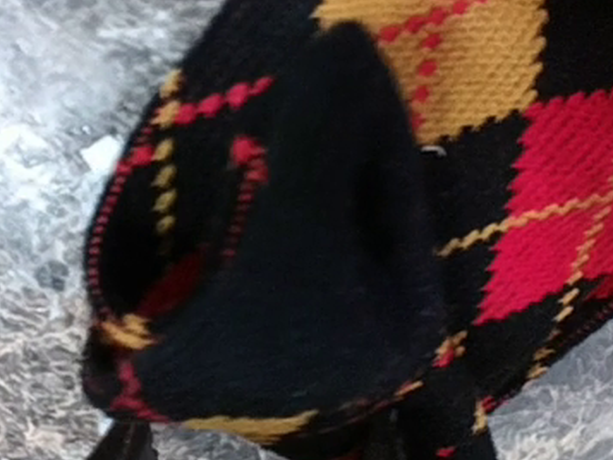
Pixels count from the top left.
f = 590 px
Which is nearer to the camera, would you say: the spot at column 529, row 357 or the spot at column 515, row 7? the spot at column 515, row 7
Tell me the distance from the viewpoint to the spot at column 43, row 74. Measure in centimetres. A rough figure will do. Roughly 8 cm.
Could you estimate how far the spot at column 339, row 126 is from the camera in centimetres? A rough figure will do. Around 7 cm.
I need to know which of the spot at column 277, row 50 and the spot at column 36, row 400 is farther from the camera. The spot at column 36, row 400 sits farther back.
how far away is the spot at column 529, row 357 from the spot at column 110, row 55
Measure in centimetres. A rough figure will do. 8 cm
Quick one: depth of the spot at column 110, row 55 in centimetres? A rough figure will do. That's 8 cm.
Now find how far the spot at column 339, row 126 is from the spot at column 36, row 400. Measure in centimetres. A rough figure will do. Roughly 8 cm.
